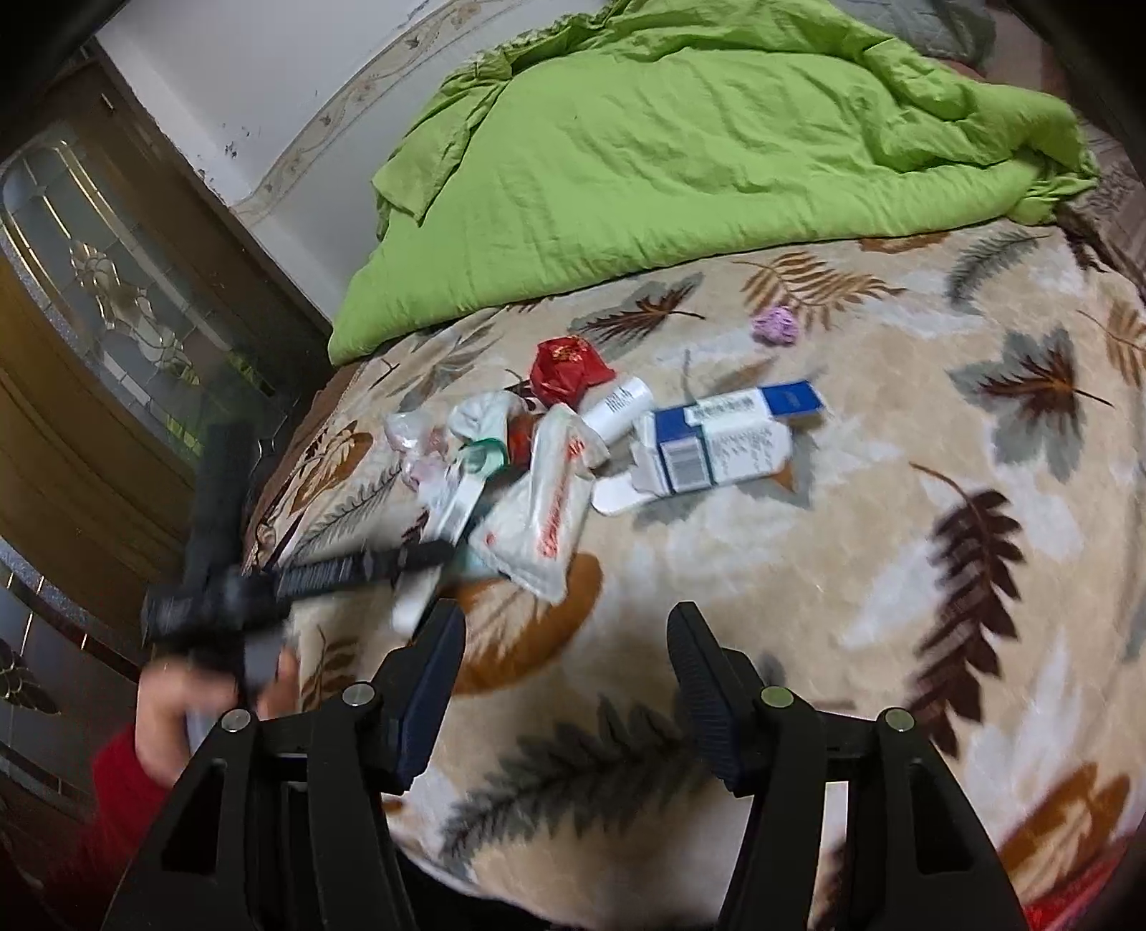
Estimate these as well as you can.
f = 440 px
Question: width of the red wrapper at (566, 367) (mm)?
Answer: approximately 55mm

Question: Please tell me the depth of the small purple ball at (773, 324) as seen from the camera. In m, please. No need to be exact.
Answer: approximately 0.28m

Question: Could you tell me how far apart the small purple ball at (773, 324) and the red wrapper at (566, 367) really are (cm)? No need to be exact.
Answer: approximately 17cm

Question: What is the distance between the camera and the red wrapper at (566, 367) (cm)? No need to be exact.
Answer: approximately 35cm

